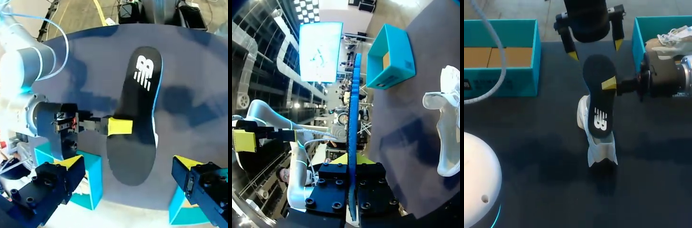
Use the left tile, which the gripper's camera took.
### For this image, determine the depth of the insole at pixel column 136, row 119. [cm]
19.6

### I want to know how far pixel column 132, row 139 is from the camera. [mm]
202

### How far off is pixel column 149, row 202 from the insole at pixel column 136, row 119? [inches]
24.6

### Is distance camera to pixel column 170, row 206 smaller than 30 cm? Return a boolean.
False

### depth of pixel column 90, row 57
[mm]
541

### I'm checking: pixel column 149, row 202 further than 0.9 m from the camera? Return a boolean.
False

